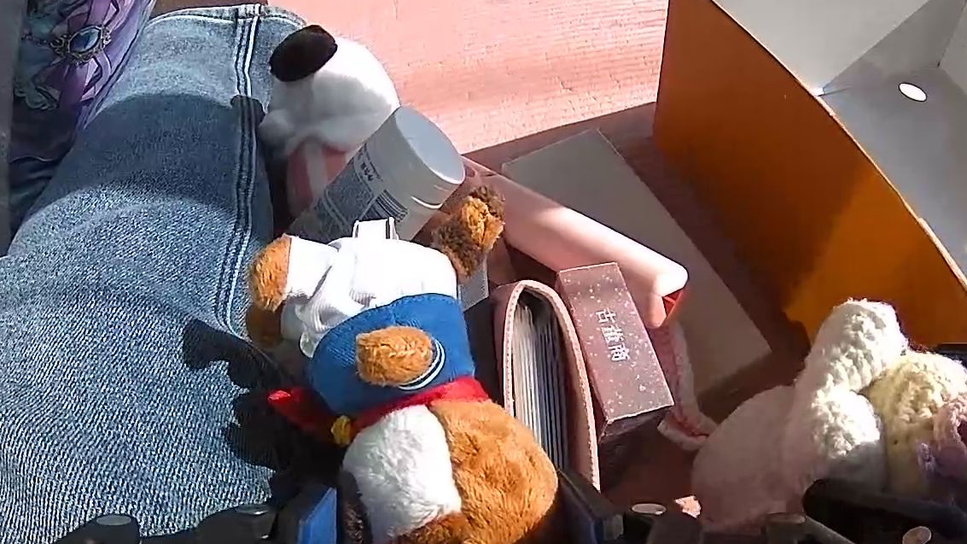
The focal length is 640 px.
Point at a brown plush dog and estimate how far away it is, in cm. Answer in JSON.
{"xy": [457, 536], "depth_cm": 12.2}
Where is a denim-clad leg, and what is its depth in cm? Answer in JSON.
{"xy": [83, 378], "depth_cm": 15.2}
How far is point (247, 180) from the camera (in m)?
0.273
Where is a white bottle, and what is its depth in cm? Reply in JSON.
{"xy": [405, 170], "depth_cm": 24.7}
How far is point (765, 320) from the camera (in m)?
0.287
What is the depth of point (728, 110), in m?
0.270
